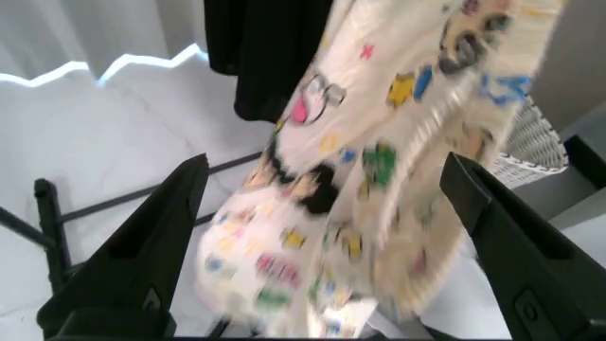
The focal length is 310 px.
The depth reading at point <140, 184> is 87 centimeters.
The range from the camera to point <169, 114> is 100 centimeters.
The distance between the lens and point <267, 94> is 62 centimeters.
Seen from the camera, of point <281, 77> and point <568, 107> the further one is point <568, 107>.
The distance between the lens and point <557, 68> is 109 centimeters.
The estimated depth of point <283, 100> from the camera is 63 centimeters.
